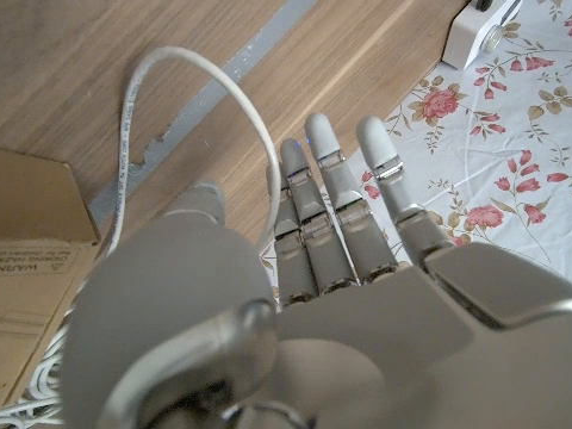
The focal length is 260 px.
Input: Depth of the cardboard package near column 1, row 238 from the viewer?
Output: Around 12.6 centimeters.
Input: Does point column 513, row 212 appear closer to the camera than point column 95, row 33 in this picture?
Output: No
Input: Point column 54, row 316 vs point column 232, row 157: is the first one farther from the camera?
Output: No
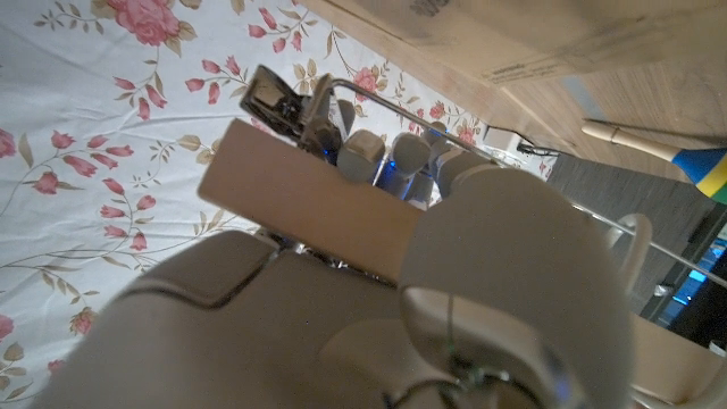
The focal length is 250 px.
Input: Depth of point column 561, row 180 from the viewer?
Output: Around 164.8 centimeters.
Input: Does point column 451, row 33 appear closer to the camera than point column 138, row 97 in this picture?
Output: Yes
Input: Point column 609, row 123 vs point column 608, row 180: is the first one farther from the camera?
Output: No
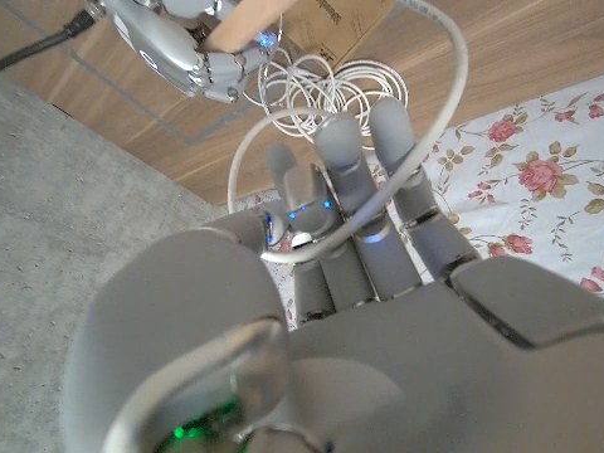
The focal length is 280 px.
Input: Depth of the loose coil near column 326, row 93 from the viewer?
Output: Around 55.1 centimeters.
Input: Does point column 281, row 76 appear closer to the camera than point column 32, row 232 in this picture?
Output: Yes
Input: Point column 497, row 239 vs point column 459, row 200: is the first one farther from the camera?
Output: No
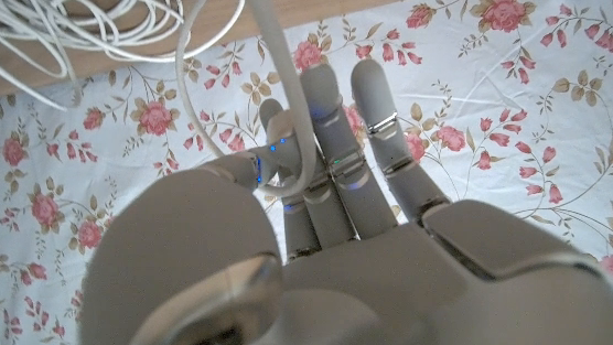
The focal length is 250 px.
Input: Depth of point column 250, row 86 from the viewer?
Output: Around 42.2 centimeters.
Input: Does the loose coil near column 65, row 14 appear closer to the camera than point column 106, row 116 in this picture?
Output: Yes
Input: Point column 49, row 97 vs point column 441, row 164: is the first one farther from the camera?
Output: Yes
